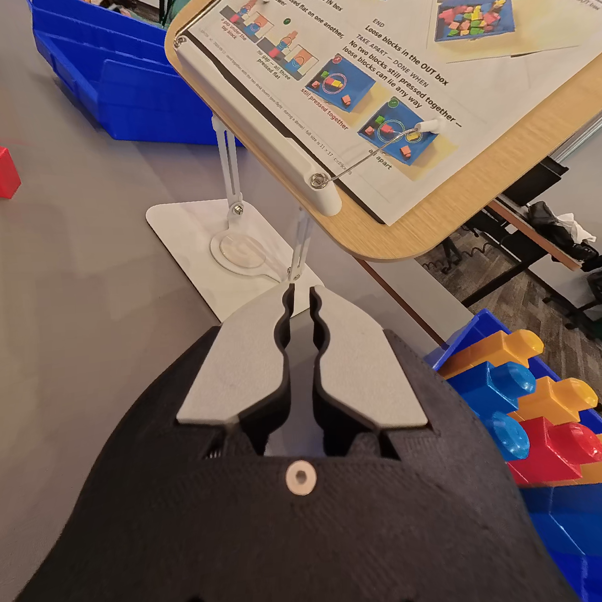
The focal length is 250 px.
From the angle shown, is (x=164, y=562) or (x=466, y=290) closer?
(x=164, y=562)

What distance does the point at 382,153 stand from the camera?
17.9 cm

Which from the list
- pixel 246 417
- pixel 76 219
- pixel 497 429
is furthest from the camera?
pixel 76 219

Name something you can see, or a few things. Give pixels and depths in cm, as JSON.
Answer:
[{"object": "grey table", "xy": [81, 293], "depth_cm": 23.4}, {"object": "wooden document stand", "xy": [407, 234], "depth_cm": 16.7}, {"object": "printed instruction sheet", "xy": [374, 81], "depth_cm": 19.0}]

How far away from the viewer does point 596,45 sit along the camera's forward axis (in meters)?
0.159

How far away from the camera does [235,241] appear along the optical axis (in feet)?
1.132

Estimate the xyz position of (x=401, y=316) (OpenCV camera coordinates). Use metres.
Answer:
(0.165, 0.026, 0.415)

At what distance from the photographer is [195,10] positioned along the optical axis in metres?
0.248

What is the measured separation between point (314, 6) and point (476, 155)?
193mm

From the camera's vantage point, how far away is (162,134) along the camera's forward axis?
41.6 cm

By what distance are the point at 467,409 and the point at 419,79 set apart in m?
0.224

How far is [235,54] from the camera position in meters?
0.225

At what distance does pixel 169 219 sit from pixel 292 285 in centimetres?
27.6

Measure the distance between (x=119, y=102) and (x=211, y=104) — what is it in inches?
9.19

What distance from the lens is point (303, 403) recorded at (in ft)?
0.845

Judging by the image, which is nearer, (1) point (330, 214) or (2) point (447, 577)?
(2) point (447, 577)

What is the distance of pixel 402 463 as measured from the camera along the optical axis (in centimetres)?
5.3

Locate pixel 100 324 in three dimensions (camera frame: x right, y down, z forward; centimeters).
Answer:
(-17.8, 2.1, 22.5)
